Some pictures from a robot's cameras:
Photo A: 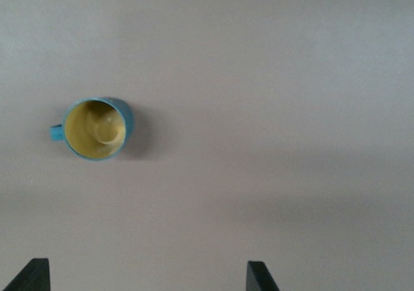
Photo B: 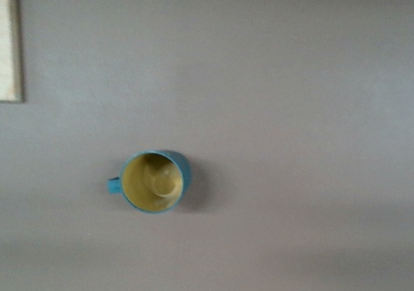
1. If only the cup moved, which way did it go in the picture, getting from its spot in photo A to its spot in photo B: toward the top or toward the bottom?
Toward the bottom.
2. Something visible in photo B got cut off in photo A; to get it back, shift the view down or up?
Up.
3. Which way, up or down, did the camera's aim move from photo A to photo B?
Up.
